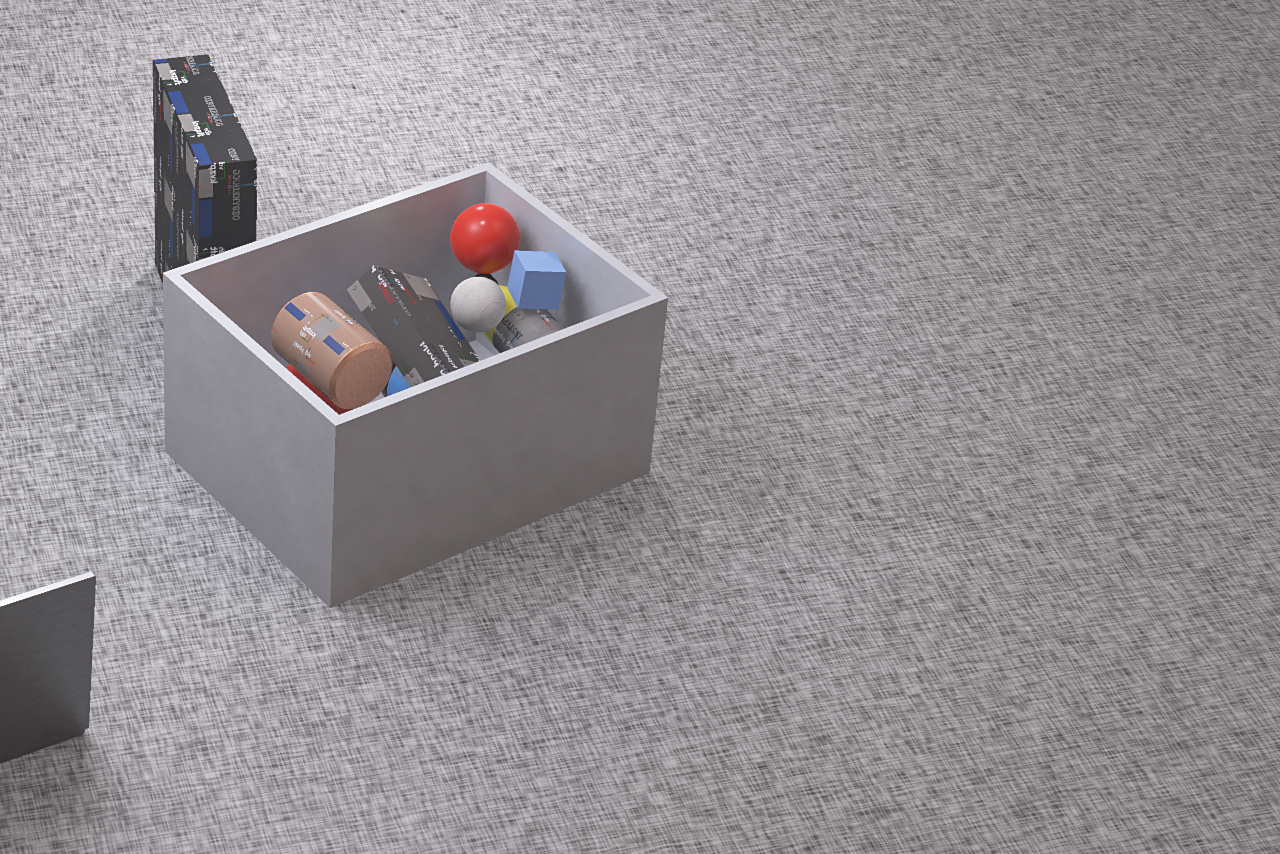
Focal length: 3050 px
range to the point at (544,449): 304 centimeters.
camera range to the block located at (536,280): 310 centimeters.
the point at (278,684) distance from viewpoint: 285 centimeters.
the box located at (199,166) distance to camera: 308 centimeters.
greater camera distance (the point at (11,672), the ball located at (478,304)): The ball located at (478,304).
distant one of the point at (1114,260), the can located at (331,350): The point at (1114,260).
